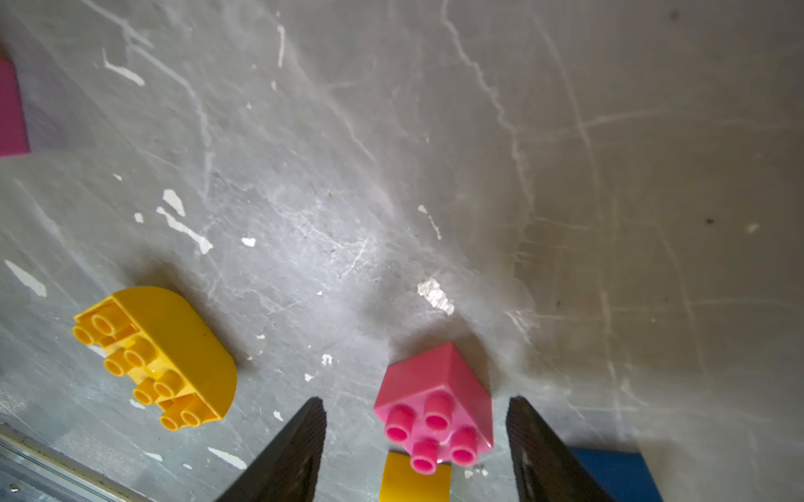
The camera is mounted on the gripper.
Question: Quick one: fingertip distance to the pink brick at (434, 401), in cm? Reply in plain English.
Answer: The pink brick at (434, 401) sits 1.0 centimeters from the gripper's fingertips.

